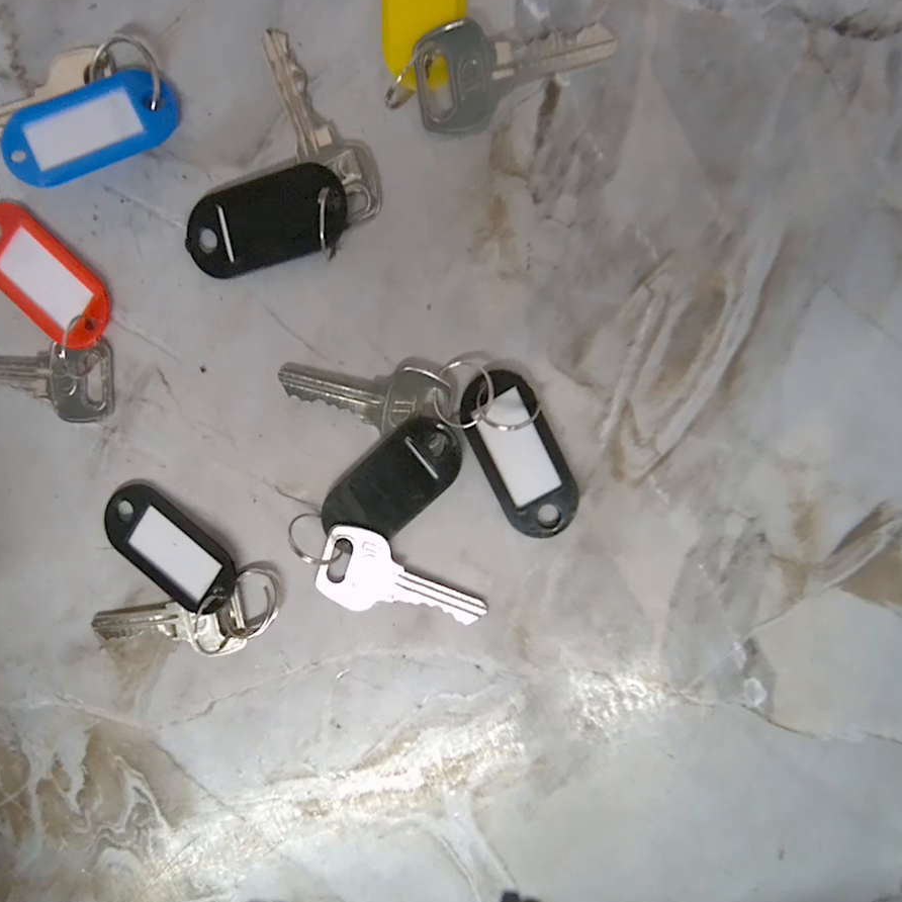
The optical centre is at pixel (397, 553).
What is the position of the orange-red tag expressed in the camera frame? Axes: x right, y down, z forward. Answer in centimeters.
(-11.1, -8.2, 20.3)

